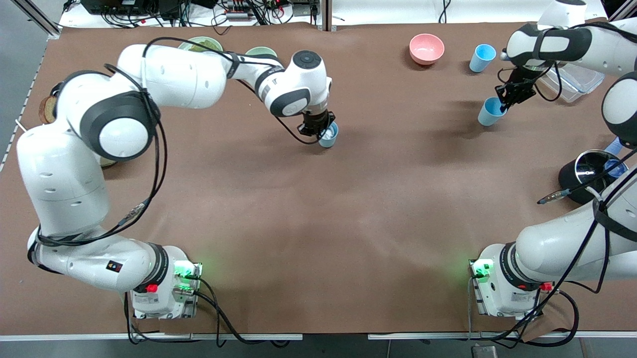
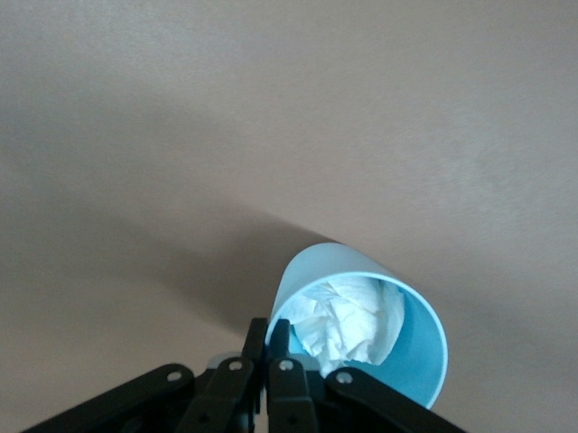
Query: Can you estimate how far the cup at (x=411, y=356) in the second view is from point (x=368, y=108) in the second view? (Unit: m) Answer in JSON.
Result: {"estimate_m": 0.134}
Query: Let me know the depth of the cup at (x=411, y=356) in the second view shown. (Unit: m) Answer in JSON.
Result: {"estimate_m": 0.173}
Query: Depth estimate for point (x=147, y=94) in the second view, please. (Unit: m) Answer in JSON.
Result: {"estimate_m": 0.192}
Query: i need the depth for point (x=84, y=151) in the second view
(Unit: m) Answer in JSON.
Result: {"estimate_m": 0.198}
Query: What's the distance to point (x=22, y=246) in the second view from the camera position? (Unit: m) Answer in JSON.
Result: {"estimate_m": 0.209}
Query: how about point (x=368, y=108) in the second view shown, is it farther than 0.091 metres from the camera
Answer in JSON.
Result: {"estimate": true}
